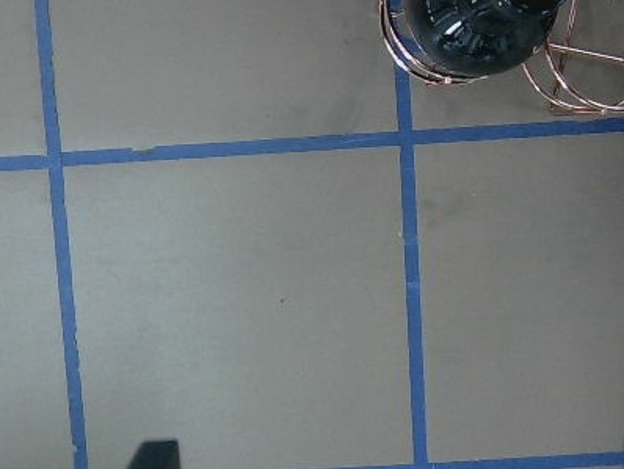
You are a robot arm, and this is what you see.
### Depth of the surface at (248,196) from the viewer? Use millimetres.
515 mm

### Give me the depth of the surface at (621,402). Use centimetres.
52.4 cm

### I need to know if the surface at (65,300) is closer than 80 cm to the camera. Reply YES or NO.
YES

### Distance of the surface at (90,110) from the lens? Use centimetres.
51.1 cm

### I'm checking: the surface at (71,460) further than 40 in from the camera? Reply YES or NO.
NO

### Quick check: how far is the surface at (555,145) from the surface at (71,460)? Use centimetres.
41.6 cm

